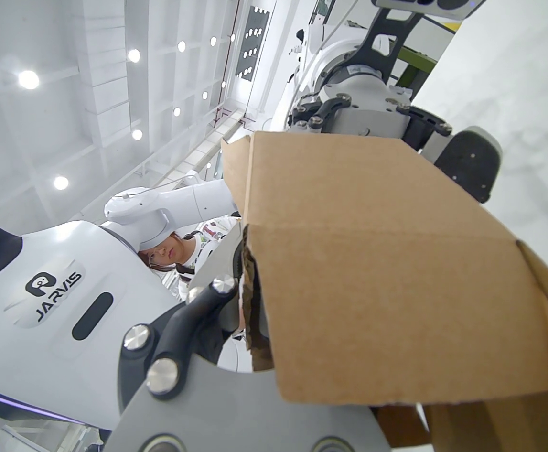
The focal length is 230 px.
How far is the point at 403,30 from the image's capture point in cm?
17.0

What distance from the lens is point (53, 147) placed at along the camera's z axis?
10.902ft

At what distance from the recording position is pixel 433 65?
0.560 m

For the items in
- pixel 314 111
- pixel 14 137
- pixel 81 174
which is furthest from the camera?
pixel 81 174

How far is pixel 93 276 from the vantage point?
308mm

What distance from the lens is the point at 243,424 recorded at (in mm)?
45

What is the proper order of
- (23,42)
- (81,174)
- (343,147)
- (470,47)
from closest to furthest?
(343,147) < (470,47) < (23,42) < (81,174)

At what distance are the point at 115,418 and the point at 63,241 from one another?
0.928 feet

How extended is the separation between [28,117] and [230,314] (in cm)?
484.4

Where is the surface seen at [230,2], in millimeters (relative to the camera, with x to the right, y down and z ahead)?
(-1039, -5380, 4858)

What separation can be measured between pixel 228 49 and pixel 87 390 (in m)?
7.531

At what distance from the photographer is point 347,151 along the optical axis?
0.111 metres

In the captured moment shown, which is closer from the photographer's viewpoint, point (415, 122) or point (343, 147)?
point (343, 147)

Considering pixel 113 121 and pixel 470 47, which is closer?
pixel 470 47

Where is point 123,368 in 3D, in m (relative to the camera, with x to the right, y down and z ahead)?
(-0.042, 0.040, 0.060)

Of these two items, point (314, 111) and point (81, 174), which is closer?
point (314, 111)

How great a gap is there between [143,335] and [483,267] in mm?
97

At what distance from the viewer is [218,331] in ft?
0.258

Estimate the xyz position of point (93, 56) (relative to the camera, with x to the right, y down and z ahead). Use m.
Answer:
(-2.941, -2.771, 3.175)

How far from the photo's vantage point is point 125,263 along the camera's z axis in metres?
0.364

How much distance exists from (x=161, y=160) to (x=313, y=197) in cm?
643.6

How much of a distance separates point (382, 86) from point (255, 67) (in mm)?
6834

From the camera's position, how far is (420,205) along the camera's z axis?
77 mm
